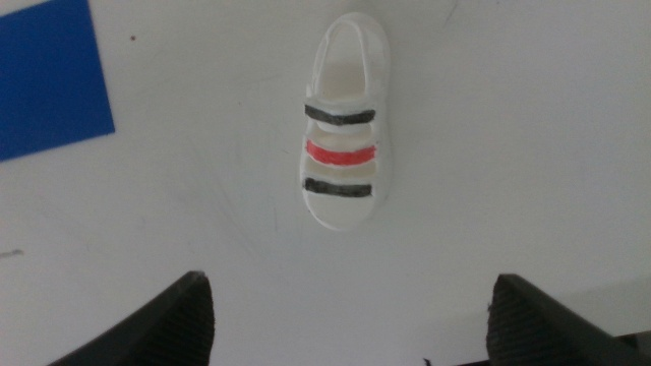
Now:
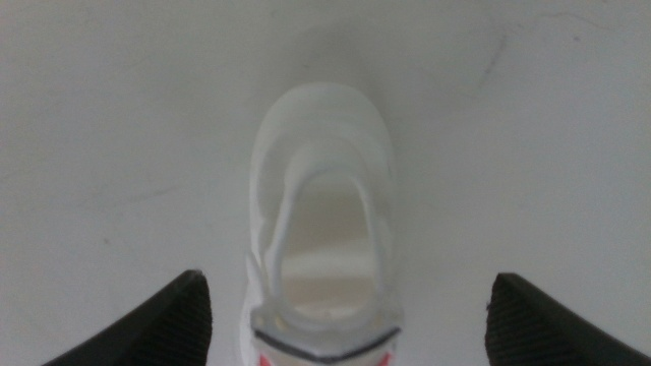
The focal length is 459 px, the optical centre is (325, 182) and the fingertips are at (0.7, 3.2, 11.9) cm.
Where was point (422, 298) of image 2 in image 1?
[410, 154]
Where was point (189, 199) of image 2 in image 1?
[284, 82]
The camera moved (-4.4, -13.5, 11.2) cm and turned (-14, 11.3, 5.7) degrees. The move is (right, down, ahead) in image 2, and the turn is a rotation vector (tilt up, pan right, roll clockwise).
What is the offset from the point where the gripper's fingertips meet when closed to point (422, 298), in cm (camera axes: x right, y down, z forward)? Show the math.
Same point in image 1: (410, 154)
Lens distortion: small
Corrected for the turn = (410, 154) rotated by (14, -11.3, -5.7) degrees = (311, 34)
Parallax in y = 34 - 298 = -264 px
Pixels from centre = 34 - 182 = -148 px
Depth = (focal length · move down - pixels from centre · move ahead) / parallax = (459 · (-13.5) - (-148) · 11.2) / (-264) = (-6196.5 - (-1657.6)) / (-264) = -4538.9 / (-264) = 17.2 cm
Right of the camera = (x - centre x) · depth / focal length = (422 - 325) · 17.2 / 459 = 3.6 cm
Down from the camera = (y - centre y) · depth / focal length = (298 - 182) · 17.2 / 459 = 4.3 cm
Offset = (right, down, depth) - fingertips = (3.6, 4.3, 17.2) - (0.7, 3.2, 11.9) = (2.9, 1.1, 5.3) cm
Is that point where the fingertips would close? no
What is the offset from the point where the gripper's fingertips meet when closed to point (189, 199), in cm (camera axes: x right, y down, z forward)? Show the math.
Same point in image 1: (284, 82)
Lens distortion: small
Corrected for the turn = (284, 82) rotated by (14, -11.3, -5.7) degrees = (164, -42)
Parallax in y = -42 - 199 = -241 px
Pixels from centre = -42 - 182 = -224 px
Depth = (focal length · move down - pixels from centre · move ahead) / parallax = (459 · (-13.5) - (-224) · 11.2) / (-241) = (-6196.5 - (-2508.8)) / (-241) = -3687.7 / (-241) = 15.3 cm
Right of the camera = (x - centre x) · depth / focal length = (189 - 325) · 15.3 / 459 = -4.5 cm
Down from the camera = (y - centre y) · depth / focal length = (199 - 182) · 15.3 / 459 = 0.6 cm
Offset = (right, down, depth) - fingertips = (-4.5, 0.6, 15.3) - (0.7, 3.2, 11.9) = (-5.2, -2.6, 3.4) cm
Is that point where the fingertips would close? no
